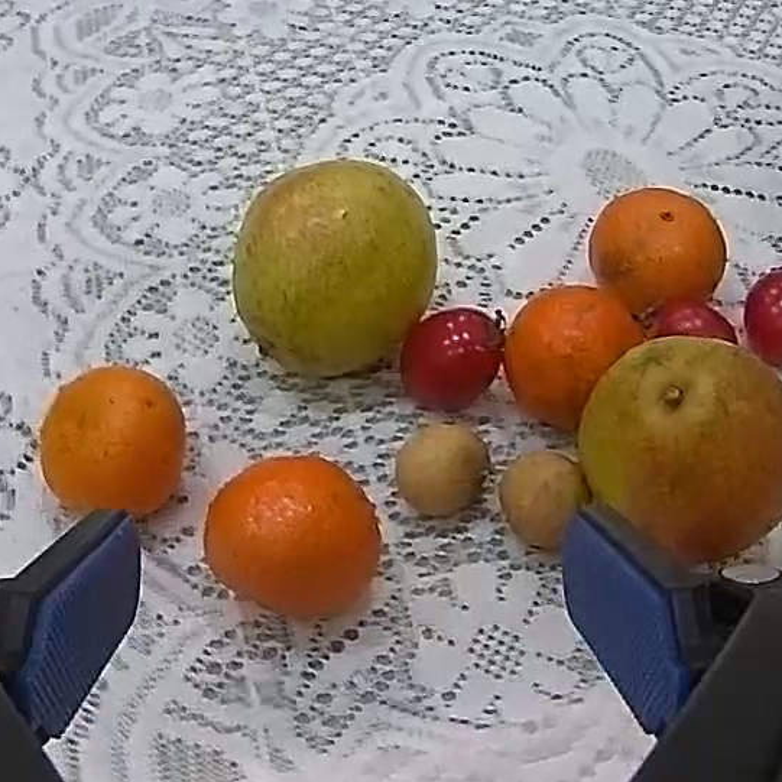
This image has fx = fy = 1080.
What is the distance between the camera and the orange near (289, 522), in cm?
27.0 cm.
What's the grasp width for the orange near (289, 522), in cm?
4.6 cm.
